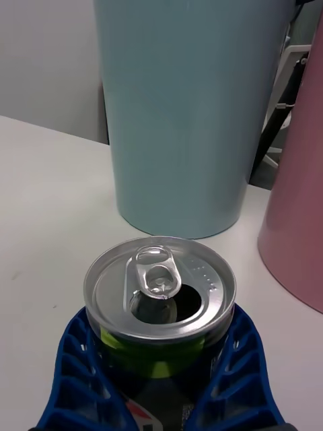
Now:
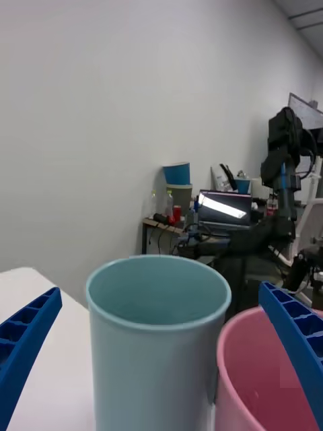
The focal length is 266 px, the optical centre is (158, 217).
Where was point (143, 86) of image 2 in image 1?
out of view
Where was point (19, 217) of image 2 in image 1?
out of view
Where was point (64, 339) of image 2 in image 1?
[49, 155]
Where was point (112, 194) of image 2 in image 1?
[60, 45]
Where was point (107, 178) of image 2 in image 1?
[49, 19]
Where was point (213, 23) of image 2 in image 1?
out of view
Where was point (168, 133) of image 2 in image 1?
out of view
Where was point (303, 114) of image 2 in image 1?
out of view
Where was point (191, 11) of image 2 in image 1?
out of view
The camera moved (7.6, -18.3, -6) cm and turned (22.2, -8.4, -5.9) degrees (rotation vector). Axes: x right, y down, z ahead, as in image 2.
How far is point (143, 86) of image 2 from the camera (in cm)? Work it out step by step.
Match in image 1: out of view, so can't triangulate
Depth by eye ≈ 167.9 cm
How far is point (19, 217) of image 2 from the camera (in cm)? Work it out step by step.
Match in image 1: out of view, so can't triangulate
Depth by eye ≈ 126.0 cm
